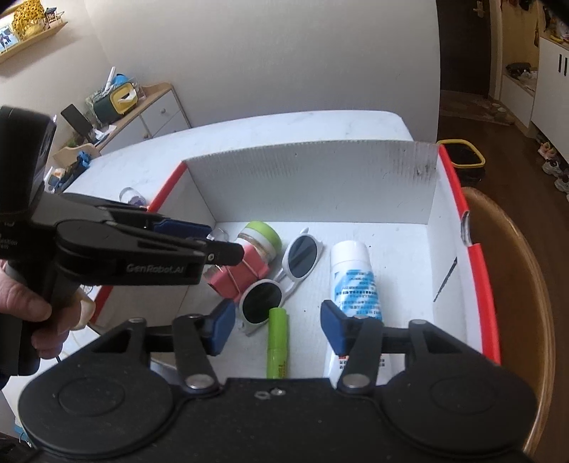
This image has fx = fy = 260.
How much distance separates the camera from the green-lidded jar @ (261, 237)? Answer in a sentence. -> The green-lidded jar @ (261, 237) lies at roughly 26.5 cm from the camera.
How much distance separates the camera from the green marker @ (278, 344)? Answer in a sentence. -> The green marker @ (278, 344) lies at roughly 21.2 cm from the camera.
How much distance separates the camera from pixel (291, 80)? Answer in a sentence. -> Pixel (291, 80) lies at roughly 102.6 cm from the camera.
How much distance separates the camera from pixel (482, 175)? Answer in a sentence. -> Pixel (482, 175) lies at roughly 95.1 cm from the camera.
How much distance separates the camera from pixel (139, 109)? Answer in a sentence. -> Pixel (139, 109) lies at roughly 97.0 cm from the camera.
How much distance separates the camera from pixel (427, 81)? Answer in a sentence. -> Pixel (427, 81) lies at roughly 85.8 cm from the camera.
